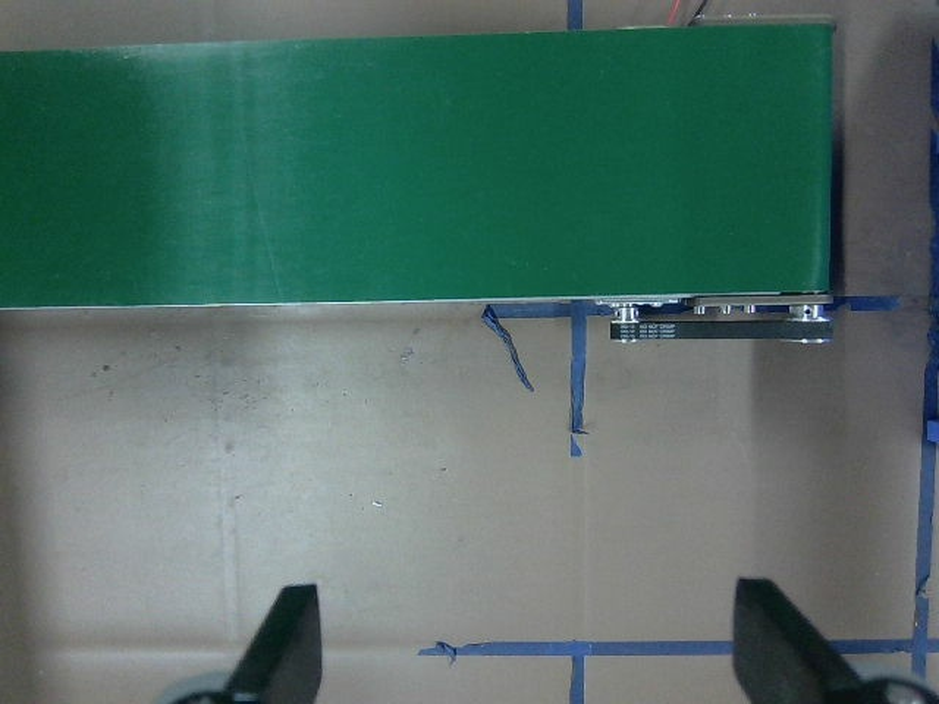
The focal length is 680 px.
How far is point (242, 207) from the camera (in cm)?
39.7
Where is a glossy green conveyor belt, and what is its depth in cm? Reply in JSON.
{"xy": [627, 162], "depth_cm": 38.9}
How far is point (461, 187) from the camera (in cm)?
39.2
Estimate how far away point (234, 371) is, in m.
0.475
